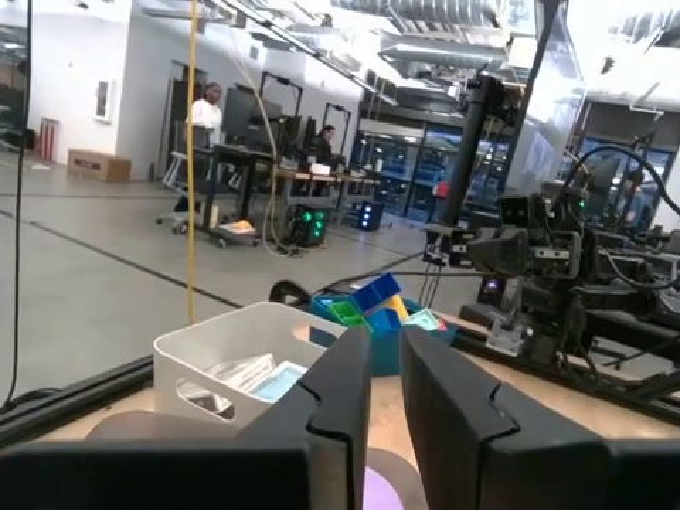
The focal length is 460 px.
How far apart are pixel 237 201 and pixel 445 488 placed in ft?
15.591

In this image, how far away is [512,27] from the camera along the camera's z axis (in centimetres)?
430.5

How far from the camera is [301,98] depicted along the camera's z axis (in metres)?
5.290

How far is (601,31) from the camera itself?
12.942 feet

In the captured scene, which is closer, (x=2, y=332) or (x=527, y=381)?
(x=527, y=381)

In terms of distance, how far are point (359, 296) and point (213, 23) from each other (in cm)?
544.4

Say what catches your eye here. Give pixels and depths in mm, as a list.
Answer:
- person (207, 111): 4606 mm

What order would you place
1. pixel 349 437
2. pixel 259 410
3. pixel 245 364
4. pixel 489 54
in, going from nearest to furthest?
pixel 349 437 < pixel 259 410 < pixel 245 364 < pixel 489 54

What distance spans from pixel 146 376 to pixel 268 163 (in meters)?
4.324

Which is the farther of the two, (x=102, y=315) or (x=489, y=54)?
(x=489, y=54)

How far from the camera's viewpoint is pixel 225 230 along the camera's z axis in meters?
4.261

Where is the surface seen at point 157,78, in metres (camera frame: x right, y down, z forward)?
(-2.196, -2.128, 5.521)

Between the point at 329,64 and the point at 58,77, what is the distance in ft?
10.323

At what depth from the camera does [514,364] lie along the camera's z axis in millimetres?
736

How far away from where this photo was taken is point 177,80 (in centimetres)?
553.7

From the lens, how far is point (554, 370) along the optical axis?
713 mm

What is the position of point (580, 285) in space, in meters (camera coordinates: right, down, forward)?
(0.363, 0.046, 0.689)

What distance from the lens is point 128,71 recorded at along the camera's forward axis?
5.361m
